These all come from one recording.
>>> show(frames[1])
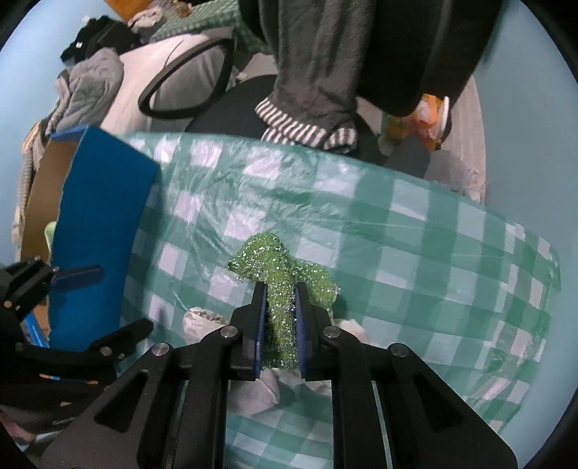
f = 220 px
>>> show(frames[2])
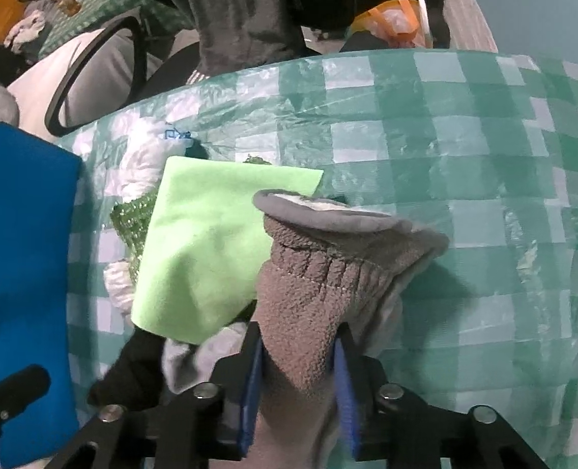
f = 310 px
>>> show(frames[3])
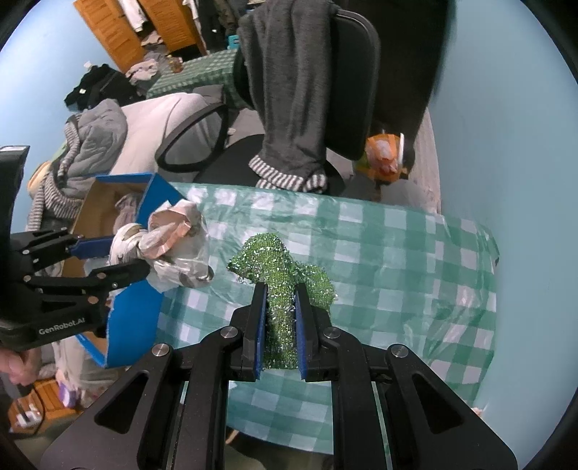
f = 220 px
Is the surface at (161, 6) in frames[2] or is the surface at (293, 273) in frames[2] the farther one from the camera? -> the surface at (161, 6) in frames[2]
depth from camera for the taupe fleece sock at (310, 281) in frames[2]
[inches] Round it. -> 5 in
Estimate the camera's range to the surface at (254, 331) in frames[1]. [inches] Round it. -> 3 in
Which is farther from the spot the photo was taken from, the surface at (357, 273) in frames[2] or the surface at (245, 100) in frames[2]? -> the surface at (245, 100) in frames[2]
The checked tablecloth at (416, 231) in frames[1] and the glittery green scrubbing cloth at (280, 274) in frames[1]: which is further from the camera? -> the checked tablecloth
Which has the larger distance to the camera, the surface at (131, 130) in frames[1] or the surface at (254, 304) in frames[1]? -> the surface at (131, 130) in frames[1]
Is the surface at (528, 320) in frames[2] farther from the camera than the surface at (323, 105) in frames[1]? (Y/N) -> N
